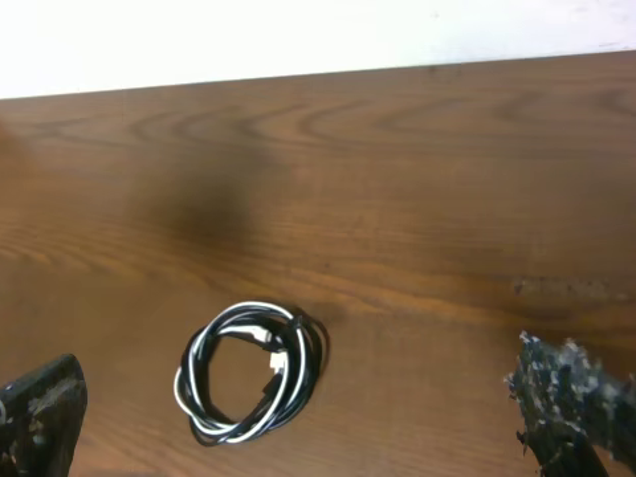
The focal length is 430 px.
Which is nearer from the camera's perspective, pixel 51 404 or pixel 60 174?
pixel 51 404

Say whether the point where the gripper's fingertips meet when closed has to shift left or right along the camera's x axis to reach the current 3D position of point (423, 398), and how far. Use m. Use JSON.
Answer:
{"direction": "right", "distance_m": 0.092}

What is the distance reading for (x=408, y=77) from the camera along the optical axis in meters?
0.568

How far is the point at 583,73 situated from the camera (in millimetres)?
499

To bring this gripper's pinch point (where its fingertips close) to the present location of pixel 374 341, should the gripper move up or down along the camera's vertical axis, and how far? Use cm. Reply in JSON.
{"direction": "down", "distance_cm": 5.7}

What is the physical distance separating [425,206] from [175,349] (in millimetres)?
298

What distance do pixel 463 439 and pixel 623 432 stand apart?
0.298 m

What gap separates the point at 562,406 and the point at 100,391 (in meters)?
0.457

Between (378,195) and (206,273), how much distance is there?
8.26 inches

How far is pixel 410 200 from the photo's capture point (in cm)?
46.4

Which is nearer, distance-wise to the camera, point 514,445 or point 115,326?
point 514,445

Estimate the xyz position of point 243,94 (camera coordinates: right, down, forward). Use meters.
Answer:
(-0.113, -0.217, 0.641)

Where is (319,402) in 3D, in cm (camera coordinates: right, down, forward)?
(0.1, 14.1, 37.3)

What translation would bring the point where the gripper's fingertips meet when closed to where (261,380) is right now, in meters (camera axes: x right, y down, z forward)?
(-0.045, 0.097, 0.300)

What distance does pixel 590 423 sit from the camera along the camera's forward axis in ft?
0.249

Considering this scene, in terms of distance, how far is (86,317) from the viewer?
485 mm

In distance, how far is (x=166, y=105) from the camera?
0.679m

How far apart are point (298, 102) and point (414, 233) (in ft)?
0.888

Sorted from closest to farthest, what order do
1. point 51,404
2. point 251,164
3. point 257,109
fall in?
point 51,404 → point 251,164 → point 257,109

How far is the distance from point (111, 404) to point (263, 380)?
16.1 cm

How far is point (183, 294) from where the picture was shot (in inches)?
18.46

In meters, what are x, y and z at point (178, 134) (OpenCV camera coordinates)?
(-0.209, -0.156, 0.629)

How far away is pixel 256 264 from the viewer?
1.531 feet

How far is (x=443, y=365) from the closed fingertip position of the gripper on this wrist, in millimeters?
302

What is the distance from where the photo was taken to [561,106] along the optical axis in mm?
483

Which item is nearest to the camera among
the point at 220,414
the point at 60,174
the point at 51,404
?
the point at 51,404
